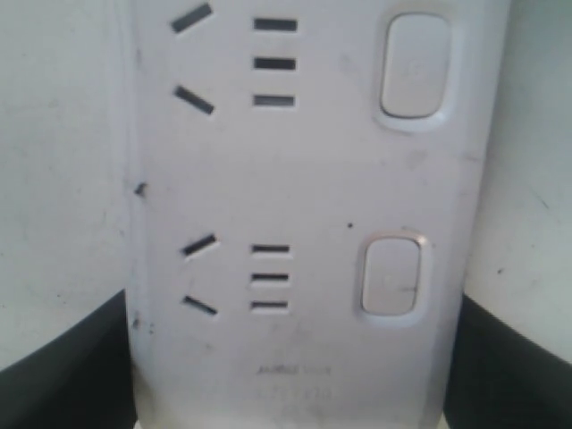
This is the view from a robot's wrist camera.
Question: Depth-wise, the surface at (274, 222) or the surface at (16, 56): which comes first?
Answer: The surface at (274, 222), I think.

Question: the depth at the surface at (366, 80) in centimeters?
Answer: 6.9 centimeters, roughly.

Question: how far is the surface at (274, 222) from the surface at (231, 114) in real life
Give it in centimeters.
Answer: 2.0 centimeters or so.

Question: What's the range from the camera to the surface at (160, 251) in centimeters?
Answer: It's roughly 7.7 centimeters from the lens.

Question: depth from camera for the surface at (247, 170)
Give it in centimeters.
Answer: Estimated at 7.3 centimeters.

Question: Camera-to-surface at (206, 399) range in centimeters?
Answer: That's 6.7 centimeters.

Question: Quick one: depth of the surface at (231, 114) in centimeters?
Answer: It's roughly 7.0 centimeters from the lens.

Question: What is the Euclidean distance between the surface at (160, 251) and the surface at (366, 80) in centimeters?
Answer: Looks like 4.5 centimeters.

